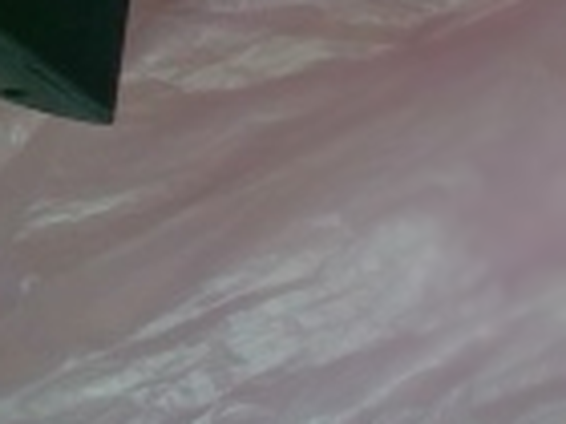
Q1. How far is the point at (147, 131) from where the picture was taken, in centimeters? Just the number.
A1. 11.6

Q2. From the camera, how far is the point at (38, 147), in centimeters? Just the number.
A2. 12.1

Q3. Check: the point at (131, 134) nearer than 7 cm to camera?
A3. No

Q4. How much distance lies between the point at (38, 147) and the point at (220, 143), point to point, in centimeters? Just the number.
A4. 2.4

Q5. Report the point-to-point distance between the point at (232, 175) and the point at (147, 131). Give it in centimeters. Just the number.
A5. 1.2

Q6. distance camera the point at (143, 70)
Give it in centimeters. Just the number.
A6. 11.0

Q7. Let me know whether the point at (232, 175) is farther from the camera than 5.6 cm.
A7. Yes

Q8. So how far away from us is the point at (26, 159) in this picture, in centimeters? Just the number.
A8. 12.3

